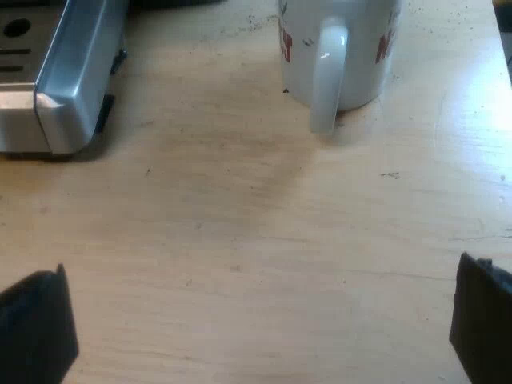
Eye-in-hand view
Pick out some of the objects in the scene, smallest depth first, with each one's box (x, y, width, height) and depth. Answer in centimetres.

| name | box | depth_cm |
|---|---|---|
| white mug | [278, 0, 124, 134] | 27.6 |
| silver metal coffee machine | [0, 0, 130, 155] | 32.4 |

